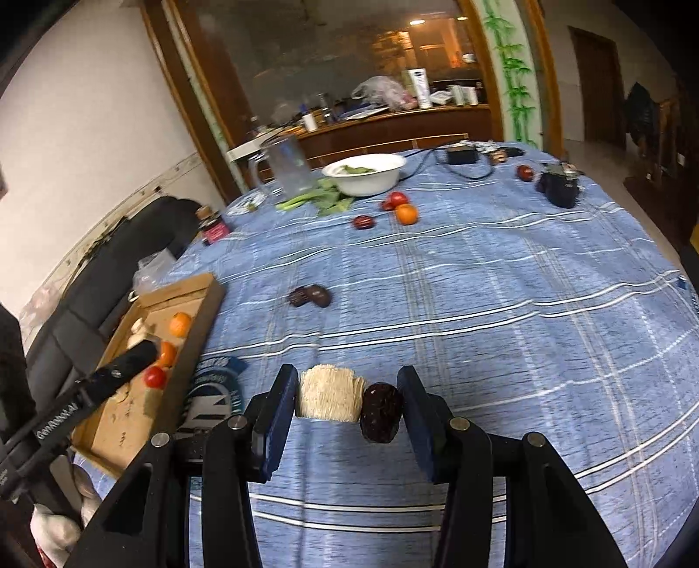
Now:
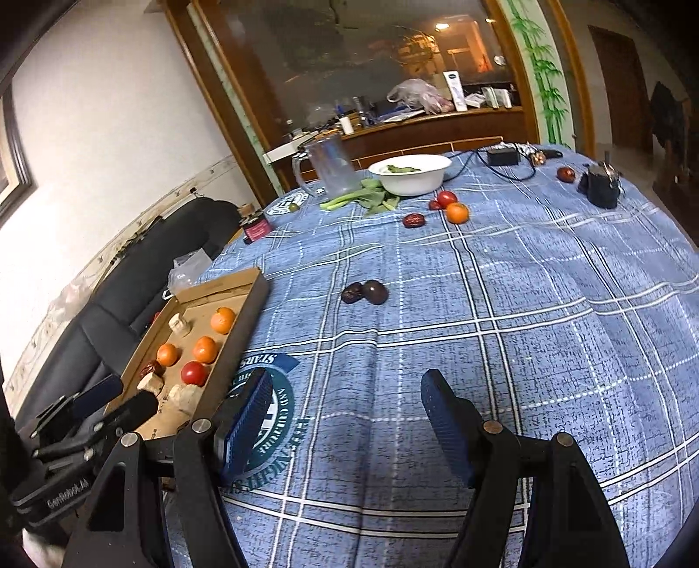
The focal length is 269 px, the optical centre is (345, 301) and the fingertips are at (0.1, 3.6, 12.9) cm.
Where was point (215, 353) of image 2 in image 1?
[173, 357]
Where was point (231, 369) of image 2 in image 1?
[188, 372]
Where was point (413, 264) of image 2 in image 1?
[358, 267]
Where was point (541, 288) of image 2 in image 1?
[485, 290]
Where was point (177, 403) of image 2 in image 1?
[142, 407]
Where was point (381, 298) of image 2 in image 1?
[325, 302]
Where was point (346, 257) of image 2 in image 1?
[296, 260]
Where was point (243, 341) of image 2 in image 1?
[200, 345]
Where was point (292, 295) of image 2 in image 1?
[244, 298]
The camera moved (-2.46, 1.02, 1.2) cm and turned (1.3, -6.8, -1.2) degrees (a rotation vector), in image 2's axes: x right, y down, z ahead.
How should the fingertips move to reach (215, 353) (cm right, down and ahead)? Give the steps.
In image 1: (173, 357)
Lens distortion: too large to triangulate
Depth by eye ≈ 29.6 cm
Right of the camera ≈ -15.9 cm
Down from the camera ≈ 6.3 cm
From the fingertips = (right, down, depth) - fingertips = (-15.9, 6.3, 29.6) - (0.1, 3.6, 12.9) = (-16.0, 2.7, 16.7) cm
If I closed now, would that point be between the fingertips? no
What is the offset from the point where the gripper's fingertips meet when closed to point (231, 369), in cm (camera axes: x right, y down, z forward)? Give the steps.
In image 1: (188, 372)
Lens distortion: too large to triangulate
Depth by eye ≈ 27.0 cm
Right of the camera ≈ -12.5 cm
Down from the camera ≈ 7.4 cm
From the fingertips = (right, down, depth) - fingertips = (-12.5, 7.4, 27.0) - (0.1, 3.6, 12.9) = (-12.6, 3.8, 14.1) cm
If I closed now, would that point be between the fingertips? no
